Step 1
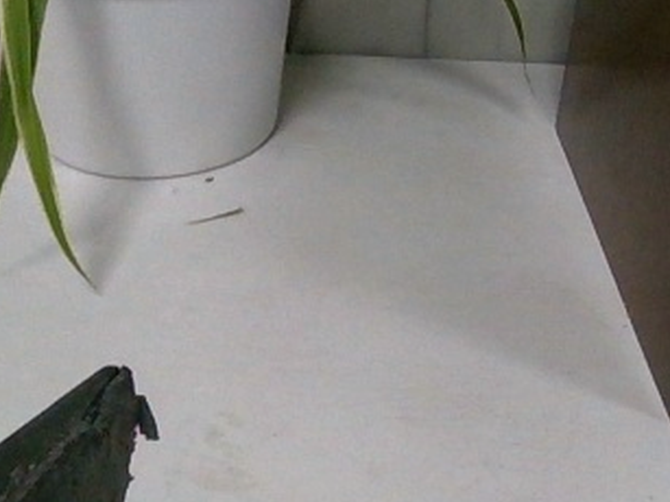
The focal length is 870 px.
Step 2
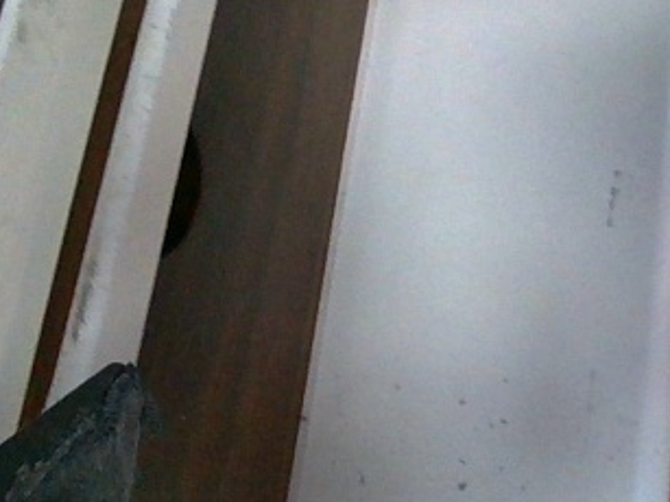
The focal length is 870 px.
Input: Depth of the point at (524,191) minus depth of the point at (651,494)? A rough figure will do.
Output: About 40 mm
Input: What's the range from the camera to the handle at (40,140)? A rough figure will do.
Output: About 176 mm
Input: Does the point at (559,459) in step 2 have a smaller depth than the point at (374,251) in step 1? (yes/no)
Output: Yes
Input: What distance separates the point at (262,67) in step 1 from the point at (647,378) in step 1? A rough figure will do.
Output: About 256 mm
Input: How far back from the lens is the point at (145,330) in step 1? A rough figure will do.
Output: About 374 mm
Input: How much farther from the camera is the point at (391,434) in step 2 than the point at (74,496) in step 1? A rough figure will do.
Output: 212 mm
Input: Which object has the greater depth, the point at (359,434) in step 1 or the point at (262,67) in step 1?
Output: The point at (262,67) in step 1
